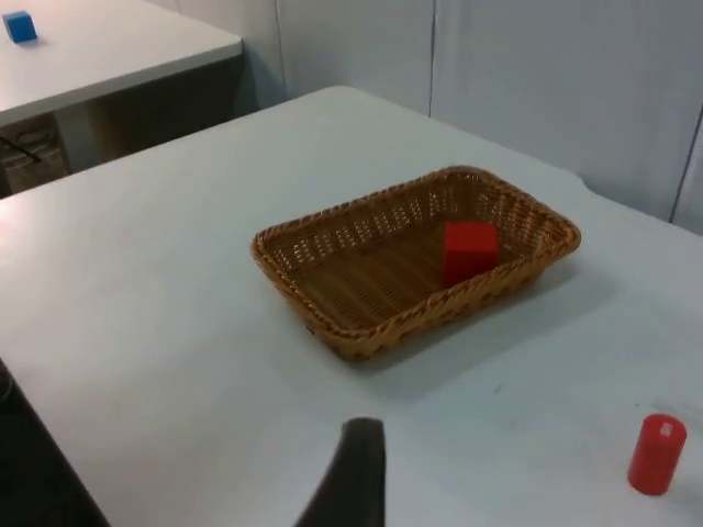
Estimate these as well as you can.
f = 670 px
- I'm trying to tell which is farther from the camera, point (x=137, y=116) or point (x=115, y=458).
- Point (x=137, y=116) sits farther back.
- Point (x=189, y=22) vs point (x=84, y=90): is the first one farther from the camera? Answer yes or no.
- Yes.
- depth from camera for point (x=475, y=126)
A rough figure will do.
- Approximately 98 cm.
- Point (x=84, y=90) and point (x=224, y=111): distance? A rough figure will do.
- It comes to 37 cm.
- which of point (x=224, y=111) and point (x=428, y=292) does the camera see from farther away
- Probably point (x=224, y=111).
